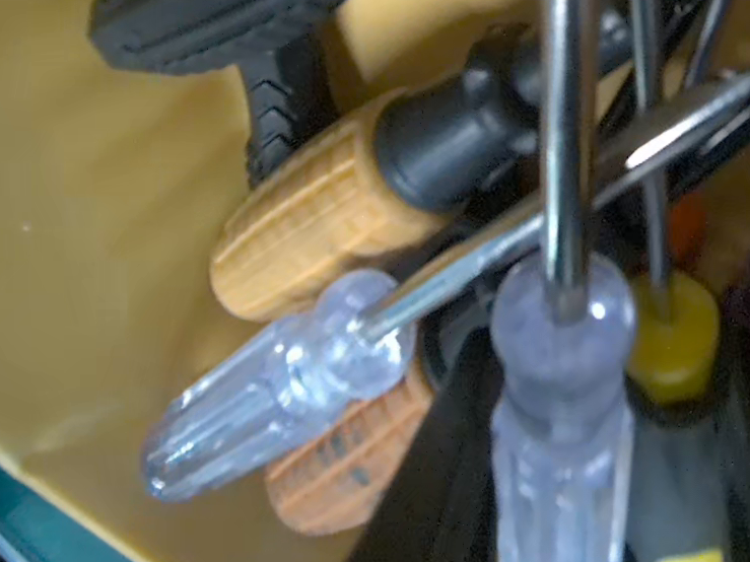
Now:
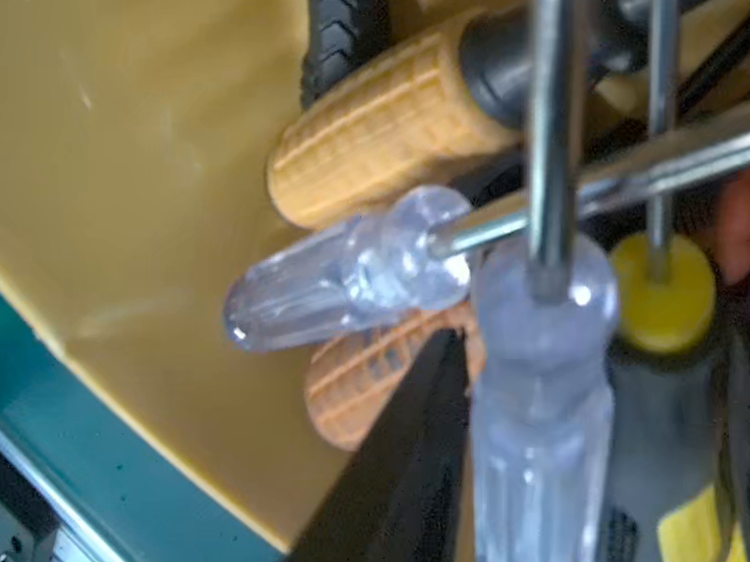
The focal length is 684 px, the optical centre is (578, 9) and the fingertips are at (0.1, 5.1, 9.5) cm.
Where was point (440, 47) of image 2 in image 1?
[356, 135]
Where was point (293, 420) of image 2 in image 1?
[260, 515]
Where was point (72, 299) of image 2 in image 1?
[25, 417]
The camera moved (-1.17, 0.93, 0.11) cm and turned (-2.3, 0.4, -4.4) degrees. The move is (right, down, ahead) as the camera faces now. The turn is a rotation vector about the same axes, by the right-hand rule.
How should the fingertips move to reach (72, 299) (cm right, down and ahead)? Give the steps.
Match in image 1: (25, 417)
Lens distortion: small
Without the rotation = (25, 417) rotated by (2.3, -0.4, 4.4) degrees = (1, 340)
Parallax in x = 1 - 72 = -71 px
Pixels from centre = 1 - 578 = -577 px
Depth = (focal length * move right - pixels from centre * move ahead) / parallax = (684 * (-1.17) - (-577) * 0.11) / (-71) = (-800.28 - (-63.47)) / (-71) = -736.81 / (-71) = 10.4 cm
Right of the camera: about -7.7 cm
Down from the camera: about 4.1 cm
Offset = (right, down, depth) - fingertips = (-7.7, 4.1, 10.4) - (0.1, 5.1, 9.5) = (-7.8, -1.0, 0.9) cm
Between the fingers? no
